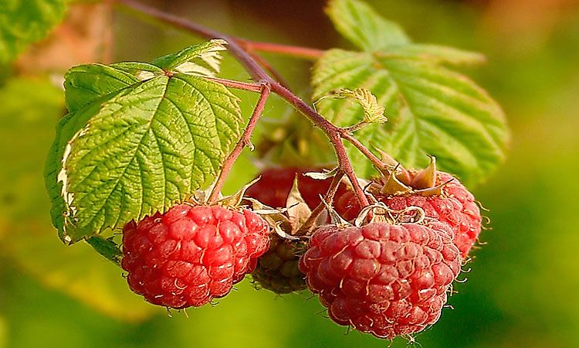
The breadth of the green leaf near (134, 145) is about 2.3 cm.
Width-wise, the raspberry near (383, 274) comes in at 1.7 cm.
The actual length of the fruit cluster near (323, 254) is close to 4.0 cm.
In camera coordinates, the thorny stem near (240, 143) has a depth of 14.7 cm.
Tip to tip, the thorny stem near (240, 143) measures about 1.5 cm.
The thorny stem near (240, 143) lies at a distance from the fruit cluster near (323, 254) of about 1.6 cm.
